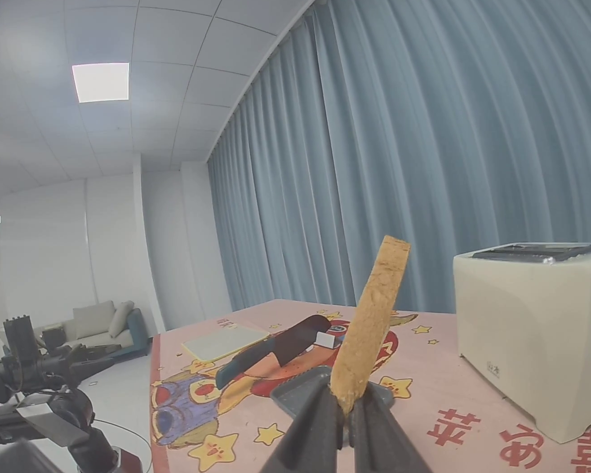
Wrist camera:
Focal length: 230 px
**The toaster at 545,339 or the bread at 370,321: which one is farther away from the camera?**
toaster

**is point 198,78 behind point 474,164 depth-wise
Yes or no?**
yes

**Judge whether point 294,284 lies more than 300 centimeters away from the camera. Yes or no?**
no

**How far is point 204,446 from me, looking through this camera? (in cm)**
22

